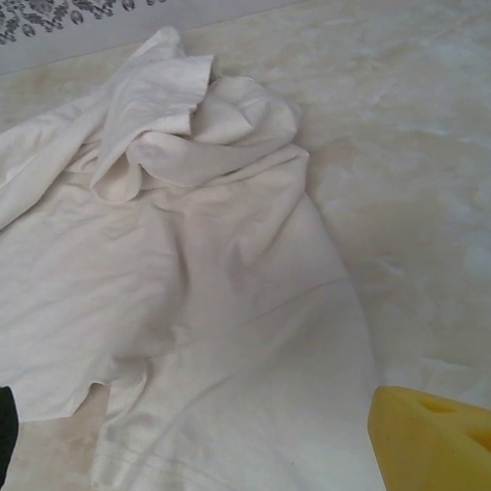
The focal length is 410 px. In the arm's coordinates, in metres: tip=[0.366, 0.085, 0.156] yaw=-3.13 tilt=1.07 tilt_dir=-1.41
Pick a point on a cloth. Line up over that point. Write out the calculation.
Cloth: at (165, 269)
Where the gripper would land: (265, 475)
Error right in the picture ≈ -0.056 m
Error up in the picture ≈ 0.131 m
Picture right, in the arm's axes = (cos(yaw), sin(yaw)) = (cos(-3.13), sin(-3.13)) = (-1.000, -0.012)
Picture up, in the arm's axes = (-sin(yaw), cos(yaw)) = (0.012, -1.000)
Move = error right · picture right + error up · picture up = -0.056 · (-1.000, -0.012) + 0.131 · (0.012, -1.000) = (0.058, -0.130) m
Target = tip + move = (0.366, 0.085) + (0.058, -0.130) = (0.424, -0.045) m
Length of the move = √(0.058² + (-0.130)²) = 0.142 m
Already lined up (within 0.02 m)? 0.142 ≥ 0.02, so no
